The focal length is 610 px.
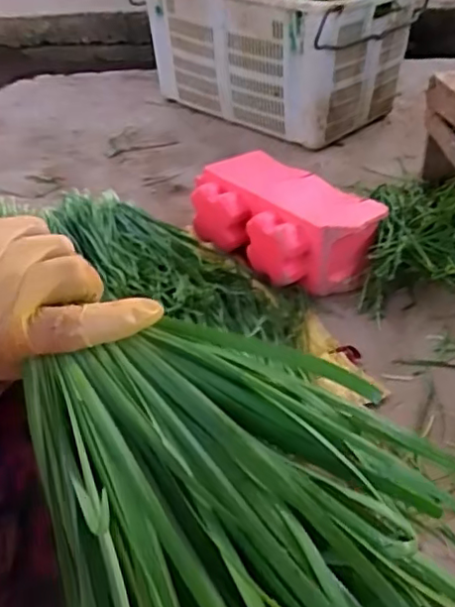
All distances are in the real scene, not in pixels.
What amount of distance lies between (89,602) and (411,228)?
0.97 m

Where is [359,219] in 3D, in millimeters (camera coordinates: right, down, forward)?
(238, -151, 1085)

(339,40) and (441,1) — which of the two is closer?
(339,40)

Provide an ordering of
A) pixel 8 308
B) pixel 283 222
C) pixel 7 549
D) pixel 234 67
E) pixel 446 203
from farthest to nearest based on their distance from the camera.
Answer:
pixel 234 67 > pixel 446 203 > pixel 283 222 > pixel 7 549 > pixel 8 308

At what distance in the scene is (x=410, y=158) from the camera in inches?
60.80

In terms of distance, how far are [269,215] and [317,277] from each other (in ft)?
0.46

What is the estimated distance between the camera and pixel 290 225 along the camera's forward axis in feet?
3.44

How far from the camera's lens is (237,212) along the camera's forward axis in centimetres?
113.0

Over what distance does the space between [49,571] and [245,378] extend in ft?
0.52

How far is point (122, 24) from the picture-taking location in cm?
226.6

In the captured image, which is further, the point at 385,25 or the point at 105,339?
the point at 385,25

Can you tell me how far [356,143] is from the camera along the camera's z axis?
1.64m

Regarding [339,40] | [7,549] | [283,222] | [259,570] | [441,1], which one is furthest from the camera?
[441,1]

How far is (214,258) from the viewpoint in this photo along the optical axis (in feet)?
3.64

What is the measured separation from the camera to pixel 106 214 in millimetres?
1069

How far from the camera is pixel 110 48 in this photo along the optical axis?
90.69 inches

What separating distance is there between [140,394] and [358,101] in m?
1.46

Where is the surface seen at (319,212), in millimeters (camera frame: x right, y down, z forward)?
(172, -168, 1123)

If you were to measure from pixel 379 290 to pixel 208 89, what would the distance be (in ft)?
2.90

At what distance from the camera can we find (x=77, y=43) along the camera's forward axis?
2.23 meters

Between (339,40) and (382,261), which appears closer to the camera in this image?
(382,261)

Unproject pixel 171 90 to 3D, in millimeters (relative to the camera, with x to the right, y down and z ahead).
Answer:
(-163, -635, 1836)

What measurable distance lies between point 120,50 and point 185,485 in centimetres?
232.2
